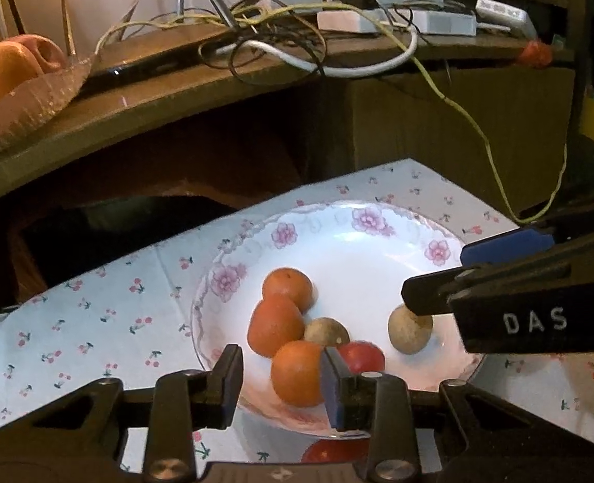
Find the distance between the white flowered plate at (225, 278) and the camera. 254 mm
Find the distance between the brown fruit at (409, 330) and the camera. 202 mm
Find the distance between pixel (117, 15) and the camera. 512 mm
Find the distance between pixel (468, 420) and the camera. 73 mm
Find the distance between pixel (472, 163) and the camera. 443 mm
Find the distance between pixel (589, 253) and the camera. 79 mm
